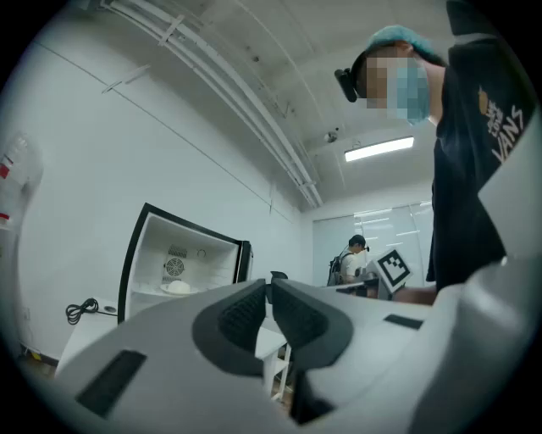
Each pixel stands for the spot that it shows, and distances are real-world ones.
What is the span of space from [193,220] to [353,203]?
2.87 meters

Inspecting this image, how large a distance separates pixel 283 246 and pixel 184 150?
6.460ft

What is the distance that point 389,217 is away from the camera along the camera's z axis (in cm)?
197.9

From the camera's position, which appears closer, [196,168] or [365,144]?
[196,168]

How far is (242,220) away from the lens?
5.006 ft

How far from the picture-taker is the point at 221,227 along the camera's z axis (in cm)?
126.8

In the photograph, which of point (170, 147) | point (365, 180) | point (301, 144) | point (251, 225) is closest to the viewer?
point (170, 147)

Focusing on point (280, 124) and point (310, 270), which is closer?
point (280, 124)

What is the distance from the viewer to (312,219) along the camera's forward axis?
9.531 feet

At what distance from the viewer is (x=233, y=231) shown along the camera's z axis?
138.9 centimetres

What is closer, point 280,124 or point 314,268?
point 280,124

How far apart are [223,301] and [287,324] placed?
0.181 ft

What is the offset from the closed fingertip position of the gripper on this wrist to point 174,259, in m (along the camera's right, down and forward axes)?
(-0.441, 0.142, 0.367)

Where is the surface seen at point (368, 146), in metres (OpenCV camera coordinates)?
(1.461, -1.046, 1.492)

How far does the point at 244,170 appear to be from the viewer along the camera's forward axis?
165.0cm

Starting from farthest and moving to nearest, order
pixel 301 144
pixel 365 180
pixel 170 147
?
1. pixel 365 180
2. pixel 301 144
3. pixel 170 147

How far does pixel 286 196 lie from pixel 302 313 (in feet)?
8.44

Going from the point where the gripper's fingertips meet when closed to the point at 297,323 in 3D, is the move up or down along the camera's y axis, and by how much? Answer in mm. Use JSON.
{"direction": "down", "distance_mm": 20}

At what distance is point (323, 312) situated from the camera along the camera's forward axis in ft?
0.18

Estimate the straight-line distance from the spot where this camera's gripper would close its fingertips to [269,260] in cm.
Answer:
183.2

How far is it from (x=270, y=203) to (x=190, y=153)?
133.8 cm

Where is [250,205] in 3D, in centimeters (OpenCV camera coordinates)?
(-27.2, -14.0, 166.7)

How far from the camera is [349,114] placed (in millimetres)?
1574

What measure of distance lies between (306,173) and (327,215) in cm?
120.1

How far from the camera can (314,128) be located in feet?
6.63

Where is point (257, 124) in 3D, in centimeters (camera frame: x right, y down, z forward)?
(-16.3, -108.8, 131.6)

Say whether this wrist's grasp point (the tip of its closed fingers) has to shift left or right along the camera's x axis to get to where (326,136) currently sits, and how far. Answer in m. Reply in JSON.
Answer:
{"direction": "right", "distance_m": 0.773}
